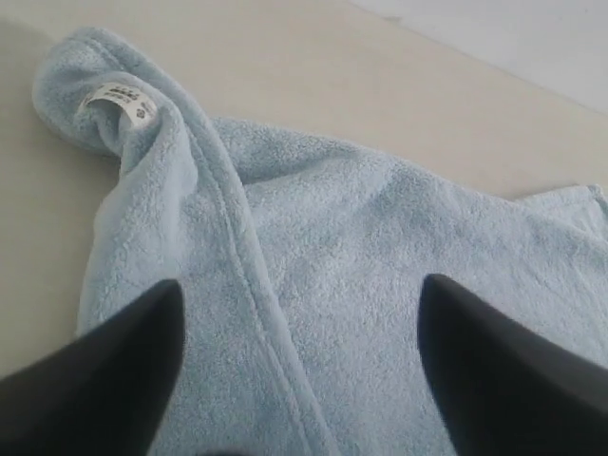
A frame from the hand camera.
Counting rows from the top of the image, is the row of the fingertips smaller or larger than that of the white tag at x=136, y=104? Larger.
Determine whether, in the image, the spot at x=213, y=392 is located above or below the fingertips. Below.
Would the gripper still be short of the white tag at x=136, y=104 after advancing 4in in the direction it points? Yes.
